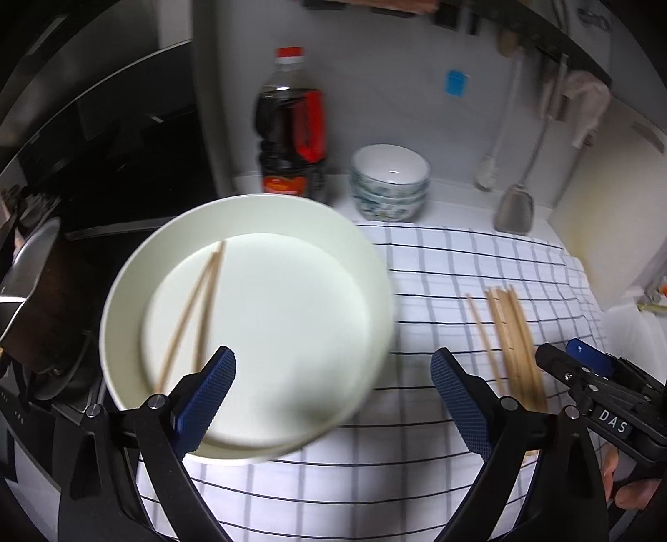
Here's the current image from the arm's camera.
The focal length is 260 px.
[request] From where this photo was taken, how far away is pixel <493, 151>, in centimetres?
[reply] 36.4 cm
[request] Taking depth into account, what's the distance between pixel <265, 266> and pixel <252, 166>, in centimetres?
[reply] 23.0 cm
[request] what depth is pixel <265, 266> at
(in centimetres)
[reply] 29.8 cm
[request] Next: pixel <394, 256> or pixel <252, 166>, which is closer to the camera?
[reply] Pixel <394, 256>
[request] What's the straight distance from pixel <493, 151> over to pixel <394, 256>, in centimetres?
[reply] 29.9 cm
[request] Depth to pixel <541, 171>, please. (in centimetres)
[reply] 37.7 cm
[request] i need the depth for pixel <457, 170>
(in centimetres)
[reply] 41.0 cm
[request] Is pixel <451, 237> less than 80 cm from the camera? Return a boolean.
[reply] True
